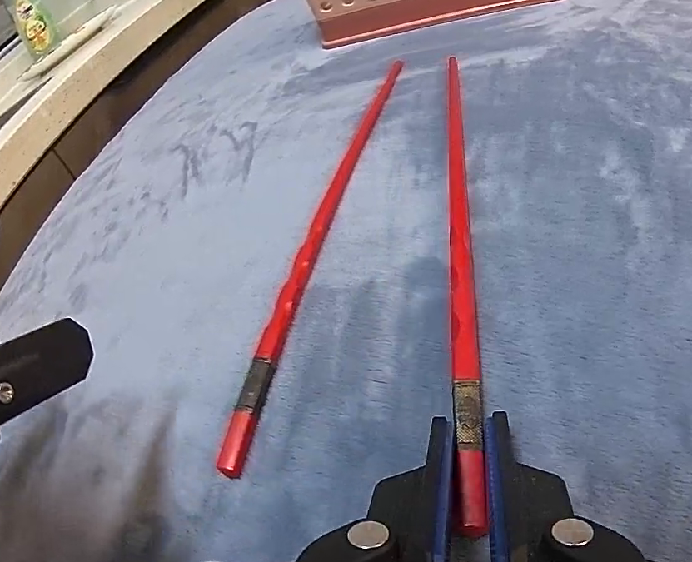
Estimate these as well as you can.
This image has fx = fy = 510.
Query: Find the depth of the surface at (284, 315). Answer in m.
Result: Roughly 0.177 meters.
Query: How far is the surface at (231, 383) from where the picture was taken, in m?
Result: Roughly 0.173 meters.
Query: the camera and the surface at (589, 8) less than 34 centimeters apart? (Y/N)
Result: Y.
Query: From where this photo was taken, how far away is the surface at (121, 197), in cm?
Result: Roughly 32.9 centimeters.
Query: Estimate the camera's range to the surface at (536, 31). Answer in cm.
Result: Roughly 25.4 centimeters.
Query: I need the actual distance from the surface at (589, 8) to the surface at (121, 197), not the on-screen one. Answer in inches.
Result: Roughly 12.7 inches.
